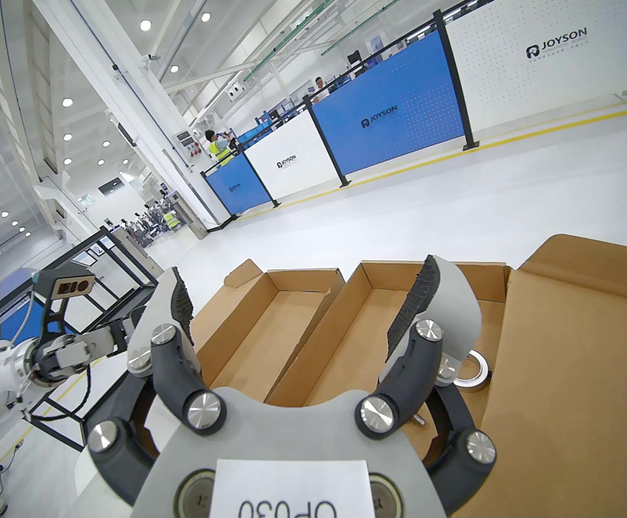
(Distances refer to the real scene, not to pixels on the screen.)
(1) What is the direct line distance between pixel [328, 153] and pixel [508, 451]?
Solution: about 320 centimeters
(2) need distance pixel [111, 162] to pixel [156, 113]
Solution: about 256 centimeters
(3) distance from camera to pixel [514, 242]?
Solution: about 113 centimeters
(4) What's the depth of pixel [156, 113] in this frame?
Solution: about 355 centimeters
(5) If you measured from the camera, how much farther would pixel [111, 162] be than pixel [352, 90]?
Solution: about 279 centimeters
